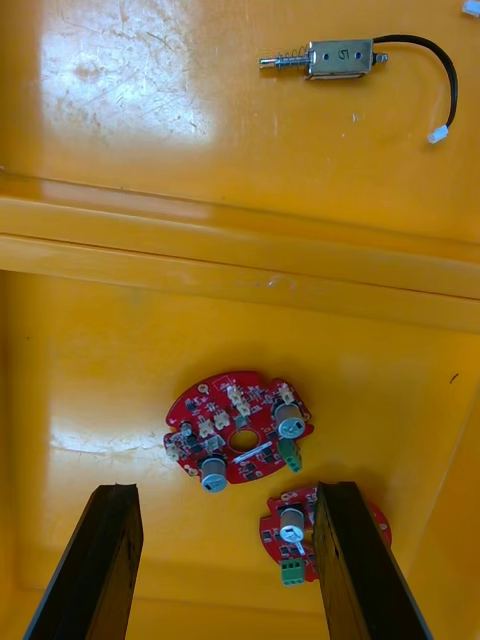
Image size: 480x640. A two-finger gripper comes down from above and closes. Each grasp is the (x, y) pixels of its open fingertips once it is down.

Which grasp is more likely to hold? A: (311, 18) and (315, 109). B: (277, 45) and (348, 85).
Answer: A

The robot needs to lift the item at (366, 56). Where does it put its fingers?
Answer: [[311, 105], [314, 22]]

